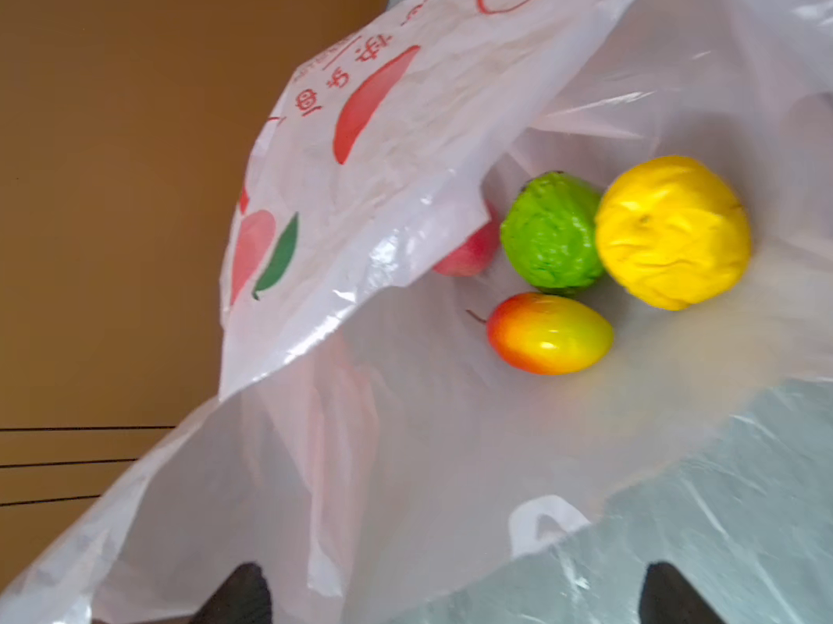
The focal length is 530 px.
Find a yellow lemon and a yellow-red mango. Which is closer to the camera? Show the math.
Yellow lemon: at (673, 232), depth: about 25.5 cm
Yellow-red mango: at (548, 333), depth: about 30.4 cm
Compare the depths: 25.5 < 30.4
Closer to the camera: yellow lemon
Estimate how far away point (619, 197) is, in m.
0.270
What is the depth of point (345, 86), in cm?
25.9
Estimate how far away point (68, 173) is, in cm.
48.1
